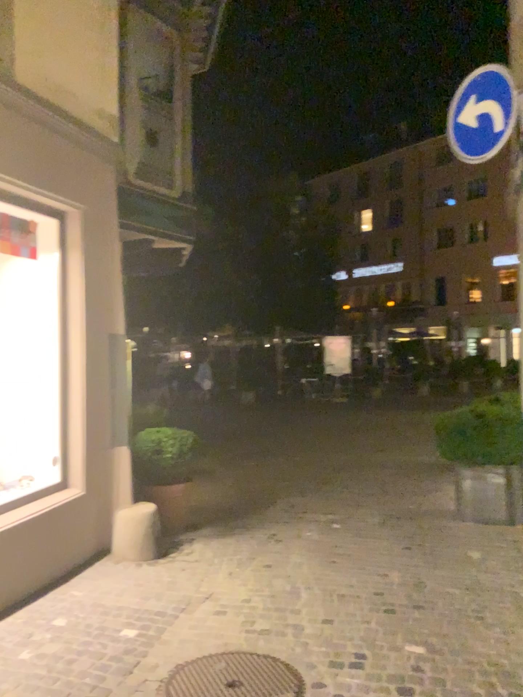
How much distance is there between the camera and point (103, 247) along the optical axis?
477 cm

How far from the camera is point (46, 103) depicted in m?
4.02

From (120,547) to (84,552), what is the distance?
0.92 ft

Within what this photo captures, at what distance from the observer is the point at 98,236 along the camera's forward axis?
15.5 ft

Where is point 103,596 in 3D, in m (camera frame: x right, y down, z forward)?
(-1.09, 1.77, 3.97)

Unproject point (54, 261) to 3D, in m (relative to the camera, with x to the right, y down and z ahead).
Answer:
(-1.68, -0.65, 4.68)

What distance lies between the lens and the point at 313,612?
3701mm

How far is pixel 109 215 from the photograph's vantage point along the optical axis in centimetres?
480

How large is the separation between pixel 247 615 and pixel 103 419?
204cm

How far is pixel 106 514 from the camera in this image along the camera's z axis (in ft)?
16.0

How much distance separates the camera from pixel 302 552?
15.7ft

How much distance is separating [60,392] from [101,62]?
2.71 meters

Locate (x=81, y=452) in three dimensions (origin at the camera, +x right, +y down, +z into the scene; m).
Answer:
(-1.45, 0.90, 4.66)

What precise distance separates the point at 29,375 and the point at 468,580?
3738 mm

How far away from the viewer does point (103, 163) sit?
15.4 ft

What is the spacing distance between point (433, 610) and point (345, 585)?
0.65 metres

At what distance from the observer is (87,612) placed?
12.2 feet

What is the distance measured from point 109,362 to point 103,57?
8.30 ft
